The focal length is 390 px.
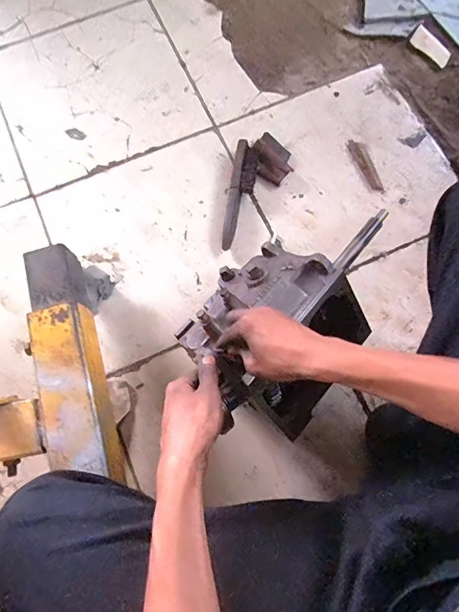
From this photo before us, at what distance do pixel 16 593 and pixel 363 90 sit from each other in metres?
0.99

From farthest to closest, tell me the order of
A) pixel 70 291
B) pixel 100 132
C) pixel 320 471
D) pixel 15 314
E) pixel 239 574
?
pixel 100 132, pixel 15 314, pixel 320 471, pixel 70 291, pixel 239 574

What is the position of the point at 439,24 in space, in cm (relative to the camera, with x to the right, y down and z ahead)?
(47.0, -63.1, 86.3)

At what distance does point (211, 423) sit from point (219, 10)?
37.74 inches

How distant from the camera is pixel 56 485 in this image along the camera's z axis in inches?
15.23

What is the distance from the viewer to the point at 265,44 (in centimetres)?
86.4

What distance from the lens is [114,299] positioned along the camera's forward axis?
2.354 feet

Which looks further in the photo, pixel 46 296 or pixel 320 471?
pixel 320 471

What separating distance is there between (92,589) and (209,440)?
0.16m

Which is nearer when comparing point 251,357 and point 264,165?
point 251,357

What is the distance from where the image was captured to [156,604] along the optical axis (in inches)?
11.05

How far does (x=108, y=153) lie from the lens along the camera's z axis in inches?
31.55

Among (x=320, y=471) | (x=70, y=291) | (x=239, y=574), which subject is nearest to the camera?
(x=239, y=574)

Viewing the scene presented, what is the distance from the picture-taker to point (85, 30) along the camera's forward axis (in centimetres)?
88.9

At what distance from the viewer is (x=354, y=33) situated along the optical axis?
87.4 centimetres

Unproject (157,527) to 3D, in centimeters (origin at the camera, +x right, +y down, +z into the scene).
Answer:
(-5.7, 17.7, 30.7)

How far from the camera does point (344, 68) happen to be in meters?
0.85

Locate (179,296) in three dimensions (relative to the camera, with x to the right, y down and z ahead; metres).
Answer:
(-0.092, -0.018, 0.719)

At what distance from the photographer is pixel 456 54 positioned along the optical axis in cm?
83.8

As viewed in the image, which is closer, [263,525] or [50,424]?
[263,525]

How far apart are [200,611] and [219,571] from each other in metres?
0.11

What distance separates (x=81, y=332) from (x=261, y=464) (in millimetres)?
360

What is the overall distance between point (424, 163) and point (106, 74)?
27.99 inches
